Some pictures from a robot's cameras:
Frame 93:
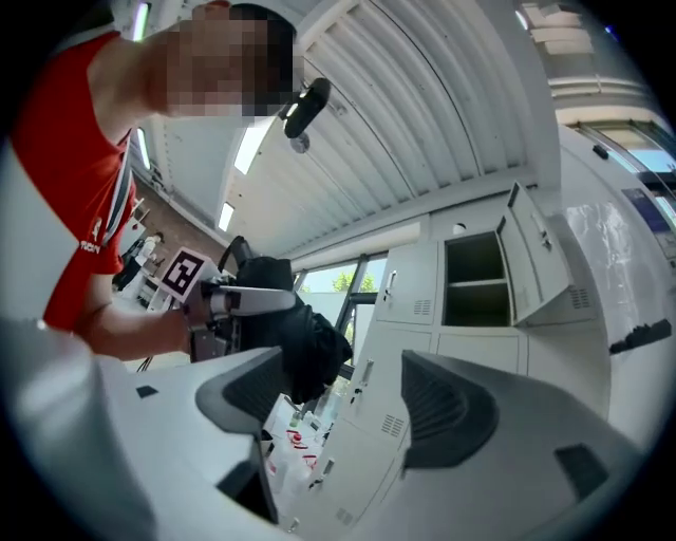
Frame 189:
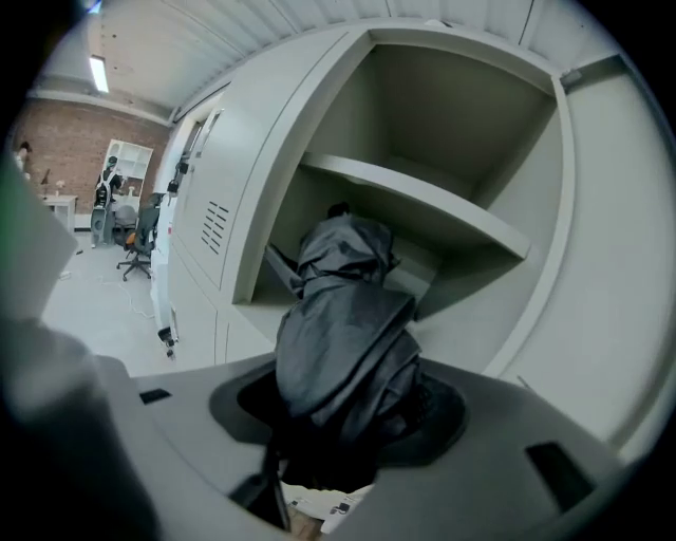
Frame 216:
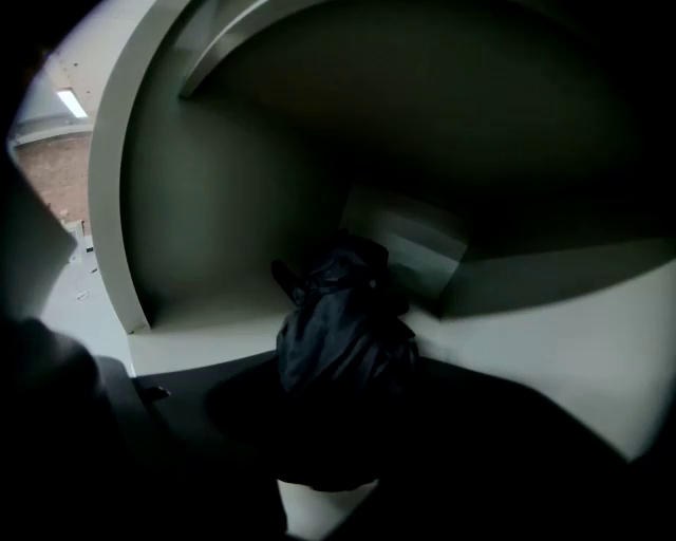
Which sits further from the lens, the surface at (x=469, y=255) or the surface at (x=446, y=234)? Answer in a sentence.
It's the surface at (x=446, y=234).
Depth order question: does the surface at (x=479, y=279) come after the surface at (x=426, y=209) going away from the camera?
No
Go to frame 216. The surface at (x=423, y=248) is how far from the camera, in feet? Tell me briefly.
Somewhere near 1.1 feet.
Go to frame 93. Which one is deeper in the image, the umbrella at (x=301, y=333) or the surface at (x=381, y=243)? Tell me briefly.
the surface at (x=381, y=243)
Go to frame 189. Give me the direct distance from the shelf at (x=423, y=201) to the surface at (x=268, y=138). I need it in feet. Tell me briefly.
About 0.6 feet.
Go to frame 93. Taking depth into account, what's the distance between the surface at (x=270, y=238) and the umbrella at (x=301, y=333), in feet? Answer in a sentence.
That's roughly 12.3 feet.
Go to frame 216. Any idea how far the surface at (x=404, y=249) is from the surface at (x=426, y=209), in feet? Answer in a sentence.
The distance is about 0.3 feet.
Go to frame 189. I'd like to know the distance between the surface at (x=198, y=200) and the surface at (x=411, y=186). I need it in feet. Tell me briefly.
Approximately 1.0 feet.
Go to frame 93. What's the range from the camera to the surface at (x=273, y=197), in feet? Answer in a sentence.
I'd say 7.7 feet.
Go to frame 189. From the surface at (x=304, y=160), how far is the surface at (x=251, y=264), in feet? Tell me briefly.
0.5 feet or so.
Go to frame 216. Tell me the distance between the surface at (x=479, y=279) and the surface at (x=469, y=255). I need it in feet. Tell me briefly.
Roughly 0.3 feet.
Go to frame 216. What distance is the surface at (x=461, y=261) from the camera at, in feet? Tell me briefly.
1.0 feet.
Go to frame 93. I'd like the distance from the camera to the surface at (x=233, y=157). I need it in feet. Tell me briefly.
Approximately 5.3 feet.
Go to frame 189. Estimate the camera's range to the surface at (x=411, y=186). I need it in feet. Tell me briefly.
0.5 feet.
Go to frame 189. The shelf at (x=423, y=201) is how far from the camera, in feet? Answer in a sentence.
Its depth is about 0.4 feet.
